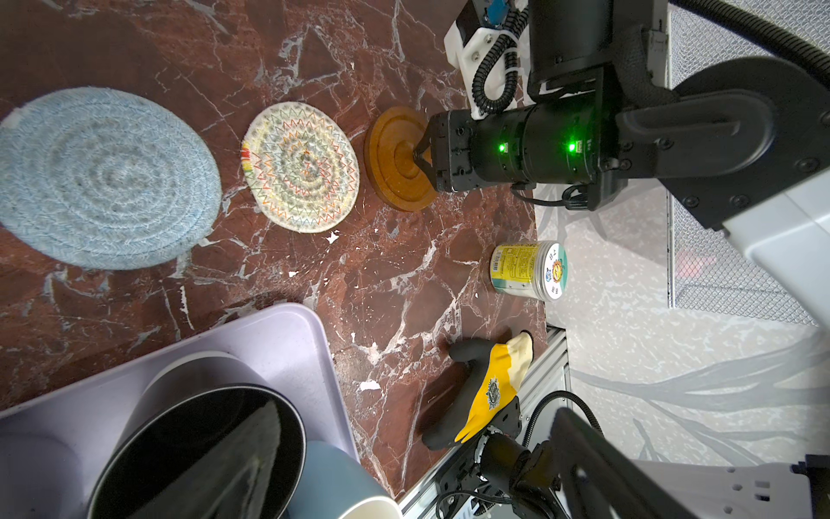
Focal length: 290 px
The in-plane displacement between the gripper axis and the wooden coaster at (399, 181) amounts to 0.5 inches to the left and 0.5 inches up.
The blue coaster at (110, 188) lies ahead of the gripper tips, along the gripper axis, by 4.9 inches.
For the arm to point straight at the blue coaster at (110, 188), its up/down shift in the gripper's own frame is 1.7 inches up.
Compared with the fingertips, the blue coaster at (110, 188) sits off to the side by 7.5 inches to the left.
